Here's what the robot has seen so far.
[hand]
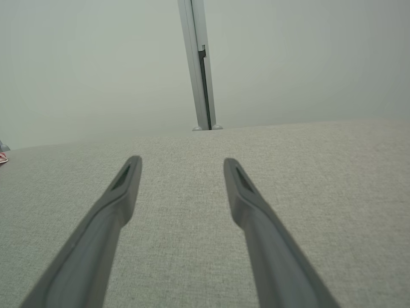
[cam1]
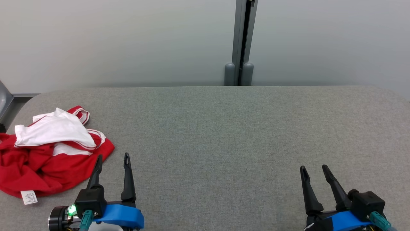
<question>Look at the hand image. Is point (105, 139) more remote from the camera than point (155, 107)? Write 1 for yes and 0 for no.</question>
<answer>0</answer>
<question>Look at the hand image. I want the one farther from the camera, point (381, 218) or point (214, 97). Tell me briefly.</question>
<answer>Point (214, 97) sits farther back.</answer>
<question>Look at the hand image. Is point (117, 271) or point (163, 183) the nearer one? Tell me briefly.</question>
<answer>I'd say point (117, 271).</answer>
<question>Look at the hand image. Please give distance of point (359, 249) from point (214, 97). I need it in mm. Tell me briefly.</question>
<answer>Estimated: 564 mm.</answer>
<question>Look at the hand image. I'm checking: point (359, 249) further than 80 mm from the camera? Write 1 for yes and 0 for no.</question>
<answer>1</answer>
